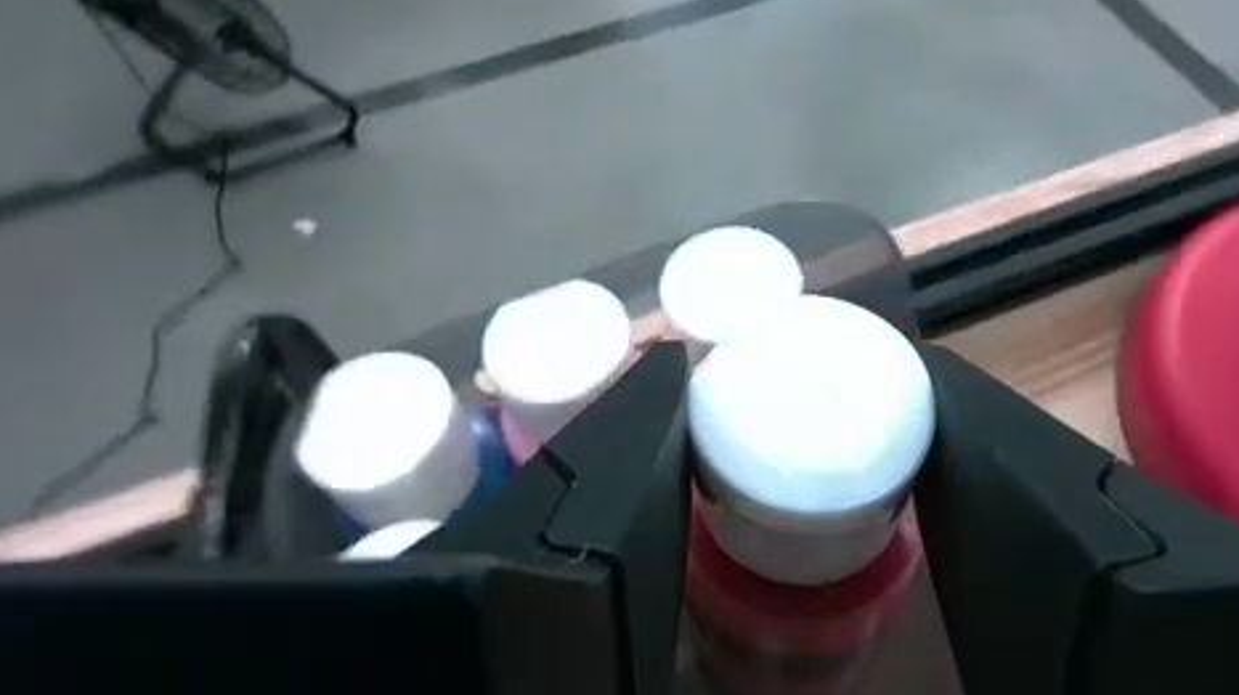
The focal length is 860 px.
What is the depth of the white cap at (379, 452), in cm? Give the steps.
Physical span ≈ 2.5 cm
Endpoints: (335, 497), (447, 385)
Span in pixels = √((447 − 335)² + (497 − 385)²) = 158 px
Depth = focal length × physical span ÷ span in pixels = 860 × 2.5 ÷ 158 = 13.6 cm
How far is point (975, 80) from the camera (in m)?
1.602
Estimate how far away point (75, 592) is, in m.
0.035
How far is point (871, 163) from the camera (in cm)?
148.6
